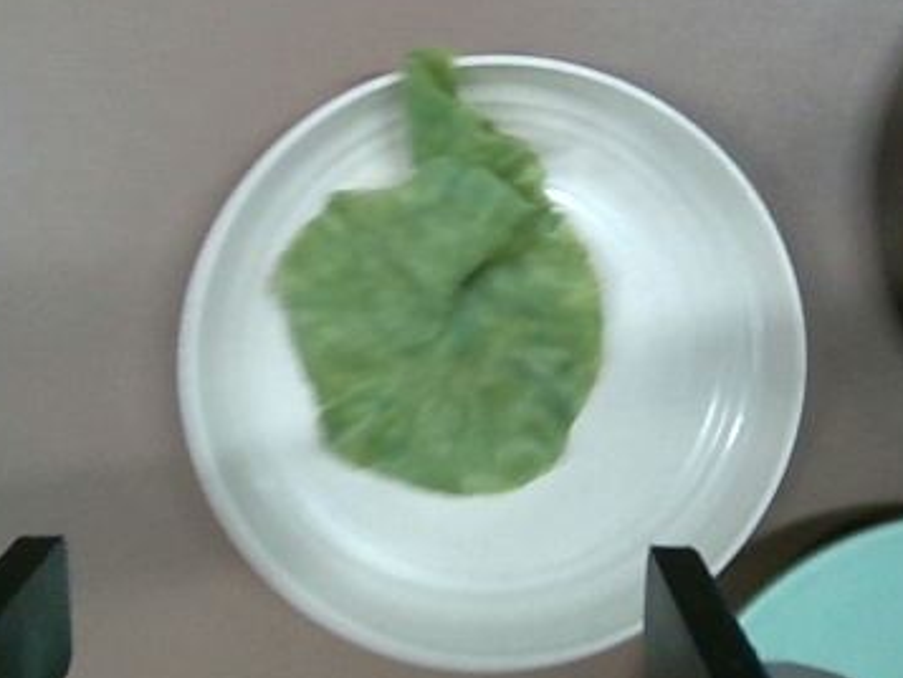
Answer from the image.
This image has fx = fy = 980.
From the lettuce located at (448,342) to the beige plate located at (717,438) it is 9.5 centimeters.
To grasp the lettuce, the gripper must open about 10.5 centimeters.
